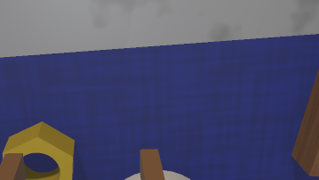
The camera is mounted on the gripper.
* **the nut near (52,146) forward separation from the fingertips along the gripper's pointing direction (centimetres):** 4.1
* **the nut near (52,146) left-right relation to gripper:** left
